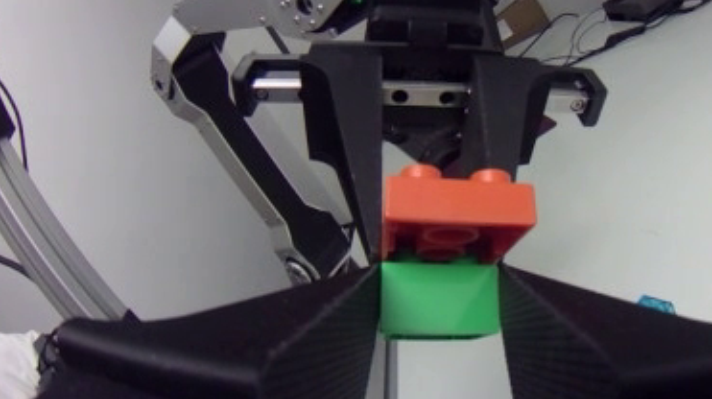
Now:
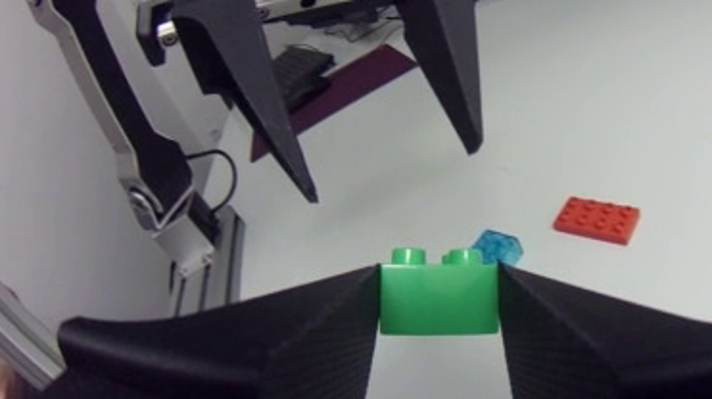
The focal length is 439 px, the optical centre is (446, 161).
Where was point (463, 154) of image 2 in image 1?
[608, 216]
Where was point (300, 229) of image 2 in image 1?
hidden
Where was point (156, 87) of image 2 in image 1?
[282, 141]
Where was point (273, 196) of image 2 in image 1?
hidden
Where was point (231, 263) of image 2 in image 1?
hidden
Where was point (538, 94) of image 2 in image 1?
[674, 152]
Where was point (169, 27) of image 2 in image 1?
moved
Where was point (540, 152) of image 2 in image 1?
[681, 212]
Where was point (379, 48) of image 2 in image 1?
hidden
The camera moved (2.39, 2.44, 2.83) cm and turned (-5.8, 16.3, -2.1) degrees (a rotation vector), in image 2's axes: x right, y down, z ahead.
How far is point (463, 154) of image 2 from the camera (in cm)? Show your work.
Match in image 1: (608, 216)
Lens distortion: too large to triangulate
Estimated depth ≈ 48.6 cm
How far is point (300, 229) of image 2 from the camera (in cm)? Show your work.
Match in image 1: hidden, so can't triangulate
Estimated depth ≈ 49.2 cm
